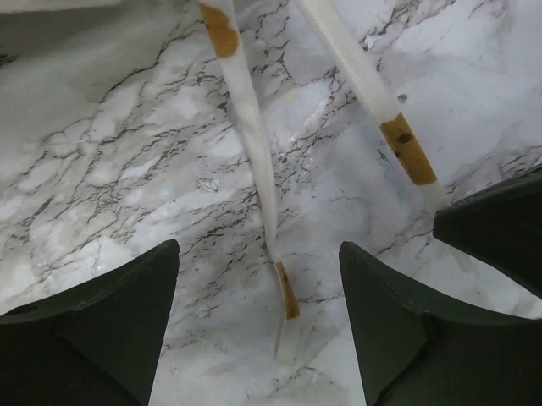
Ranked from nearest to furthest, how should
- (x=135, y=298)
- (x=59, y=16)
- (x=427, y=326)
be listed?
(x=427, y=326) < (x=135, y=298) < (x=59, y=16)

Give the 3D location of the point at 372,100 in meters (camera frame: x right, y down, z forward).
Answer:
(0.040, -0.044, 0.135)

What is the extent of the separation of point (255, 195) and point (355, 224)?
59 millimetres

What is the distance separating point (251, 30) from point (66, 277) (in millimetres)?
164

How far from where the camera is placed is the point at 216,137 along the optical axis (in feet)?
0.587

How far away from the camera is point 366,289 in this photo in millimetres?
108

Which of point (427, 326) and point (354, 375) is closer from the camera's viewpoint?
point (427, 326)

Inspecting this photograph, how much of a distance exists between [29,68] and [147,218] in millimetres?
96

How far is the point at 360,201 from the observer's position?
189 millimetres

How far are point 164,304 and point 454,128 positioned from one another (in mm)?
184

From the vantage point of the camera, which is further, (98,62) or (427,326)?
(98,62)

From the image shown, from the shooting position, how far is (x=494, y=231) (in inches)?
4.88

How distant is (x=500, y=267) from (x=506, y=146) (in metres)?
0.108

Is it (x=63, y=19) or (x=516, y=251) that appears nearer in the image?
(x=516, y=251)

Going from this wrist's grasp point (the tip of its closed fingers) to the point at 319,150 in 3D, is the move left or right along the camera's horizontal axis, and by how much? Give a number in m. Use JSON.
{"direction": "right", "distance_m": 0.032}

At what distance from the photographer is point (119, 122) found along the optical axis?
173mm

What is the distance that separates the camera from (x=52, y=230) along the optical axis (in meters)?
0.169

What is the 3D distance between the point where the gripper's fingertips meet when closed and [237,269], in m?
0.037

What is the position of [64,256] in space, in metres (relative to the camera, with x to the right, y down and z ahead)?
(-0.108, 0.026, 0.170)

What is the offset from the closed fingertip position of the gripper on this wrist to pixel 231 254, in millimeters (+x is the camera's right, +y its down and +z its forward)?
(-16, 7, 31)

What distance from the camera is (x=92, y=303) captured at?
0.260ft

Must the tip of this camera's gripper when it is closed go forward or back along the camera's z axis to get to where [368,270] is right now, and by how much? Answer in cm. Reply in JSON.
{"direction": "back", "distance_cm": 4.2}

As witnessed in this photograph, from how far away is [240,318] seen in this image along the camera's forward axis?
0.594ft

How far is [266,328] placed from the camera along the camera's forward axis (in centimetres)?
18.3

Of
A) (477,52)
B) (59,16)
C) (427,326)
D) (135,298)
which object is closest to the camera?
(427,326)

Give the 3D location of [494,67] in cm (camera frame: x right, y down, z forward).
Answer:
(13.3, -8.5, 19.8)

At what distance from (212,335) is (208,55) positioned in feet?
0.497
